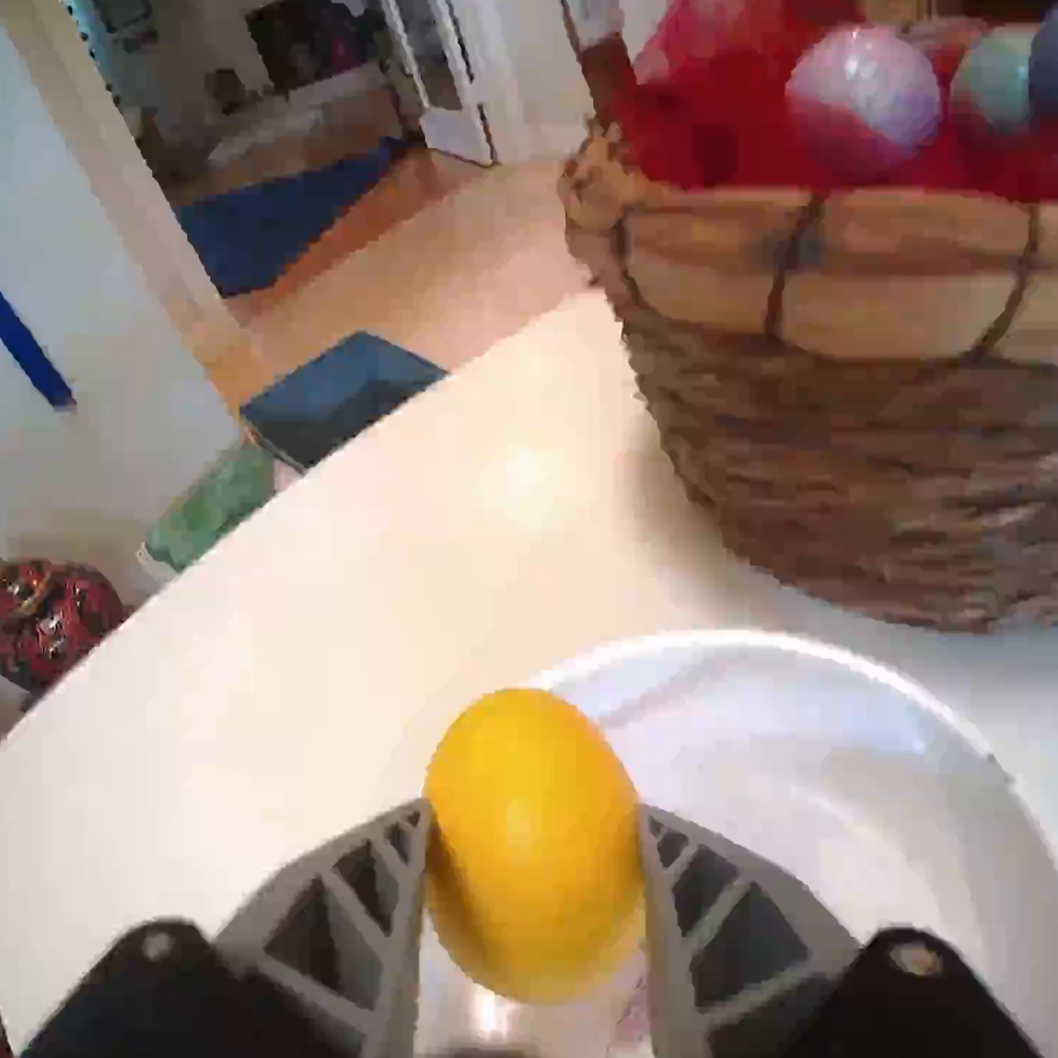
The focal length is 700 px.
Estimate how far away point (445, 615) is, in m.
0.262
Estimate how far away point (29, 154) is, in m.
0.904
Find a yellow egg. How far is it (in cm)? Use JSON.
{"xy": [531, 861], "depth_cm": 11.1}
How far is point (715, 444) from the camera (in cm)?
19.3
